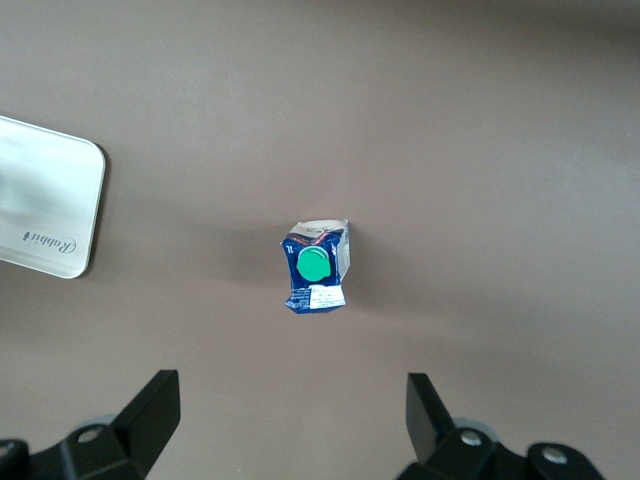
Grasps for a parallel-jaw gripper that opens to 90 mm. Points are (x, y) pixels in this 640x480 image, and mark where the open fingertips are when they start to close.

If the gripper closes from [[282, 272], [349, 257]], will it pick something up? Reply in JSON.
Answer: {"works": true}

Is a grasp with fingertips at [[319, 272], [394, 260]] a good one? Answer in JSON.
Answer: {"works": false, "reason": "finger_hits_object"}

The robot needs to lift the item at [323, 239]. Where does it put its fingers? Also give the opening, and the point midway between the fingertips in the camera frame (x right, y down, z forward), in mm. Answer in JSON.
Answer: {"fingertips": [[283, 275], [350, 269]], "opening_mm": 71, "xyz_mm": [-6, 33, 409]}

